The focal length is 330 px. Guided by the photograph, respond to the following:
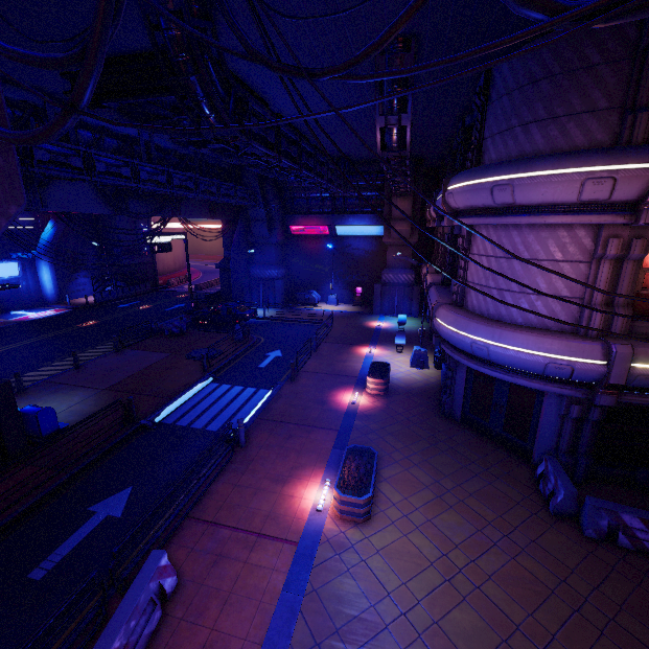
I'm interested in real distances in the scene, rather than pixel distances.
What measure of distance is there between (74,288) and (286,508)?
128ft

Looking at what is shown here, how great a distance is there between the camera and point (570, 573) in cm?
773

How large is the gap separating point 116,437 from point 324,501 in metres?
8.37

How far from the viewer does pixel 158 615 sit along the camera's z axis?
6.69 meters

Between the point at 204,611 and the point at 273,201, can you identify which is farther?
the point at 273,201

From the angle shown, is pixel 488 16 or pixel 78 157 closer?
pixel 488 16

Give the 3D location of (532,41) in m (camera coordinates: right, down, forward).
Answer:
(5.56, -7.59, 8.94)

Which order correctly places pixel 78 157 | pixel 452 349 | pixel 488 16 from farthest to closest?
pixel 78 157, pixel 452 349, pixel 488 16

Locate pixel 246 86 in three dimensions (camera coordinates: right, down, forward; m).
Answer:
(-2.89, -8.78, 12.21)

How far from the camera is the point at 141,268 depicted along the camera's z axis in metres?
41.1

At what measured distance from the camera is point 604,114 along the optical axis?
8.24 meters

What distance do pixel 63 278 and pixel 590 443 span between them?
44417 mm

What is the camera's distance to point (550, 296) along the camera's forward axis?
3.98 m

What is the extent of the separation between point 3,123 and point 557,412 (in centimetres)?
1605

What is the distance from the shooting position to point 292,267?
115 ft

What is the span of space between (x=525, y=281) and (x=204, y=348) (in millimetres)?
18073

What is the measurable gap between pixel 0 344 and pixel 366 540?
2785cm

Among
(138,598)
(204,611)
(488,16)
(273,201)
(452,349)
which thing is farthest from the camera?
(273,201)

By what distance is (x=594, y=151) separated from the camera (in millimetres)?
7910

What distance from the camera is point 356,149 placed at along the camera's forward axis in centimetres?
2262

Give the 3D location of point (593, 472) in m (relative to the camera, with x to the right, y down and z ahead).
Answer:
(8.41, 4.64, 10.60)

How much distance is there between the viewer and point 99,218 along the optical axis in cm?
3806

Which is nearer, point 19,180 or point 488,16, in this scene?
point 19,180
